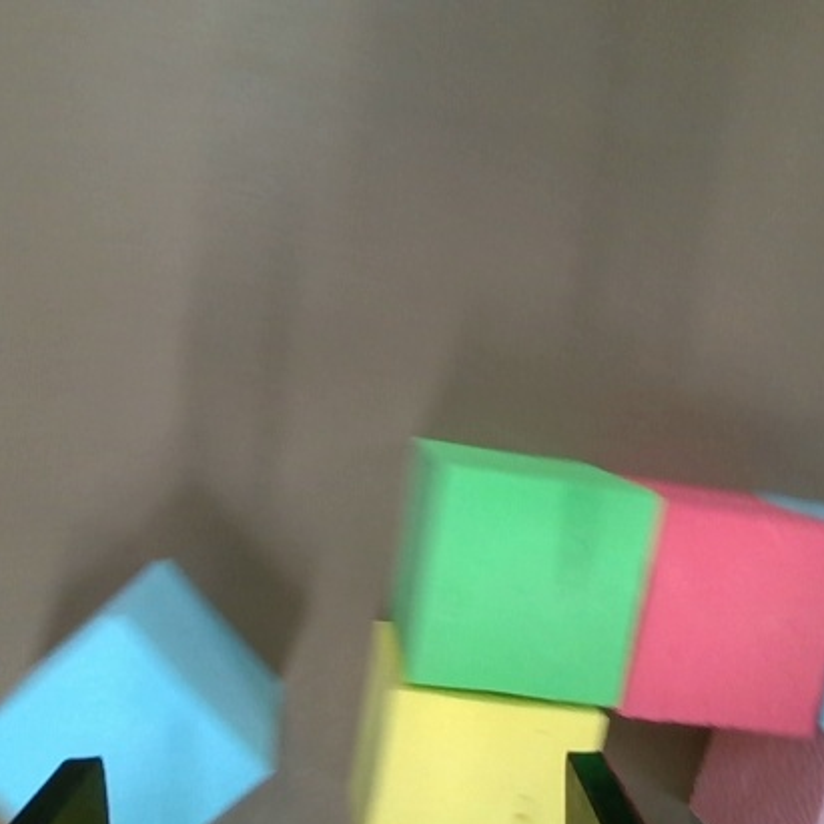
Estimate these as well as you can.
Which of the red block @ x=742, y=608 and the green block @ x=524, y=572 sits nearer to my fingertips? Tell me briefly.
That's the green block.

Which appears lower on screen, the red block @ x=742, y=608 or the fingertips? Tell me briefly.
The fingertips are lower in the image.

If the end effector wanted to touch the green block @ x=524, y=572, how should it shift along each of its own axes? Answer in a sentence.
The gripper should go 1.9 inches to the right, 1.2 inches up and 1.9 inches forward.

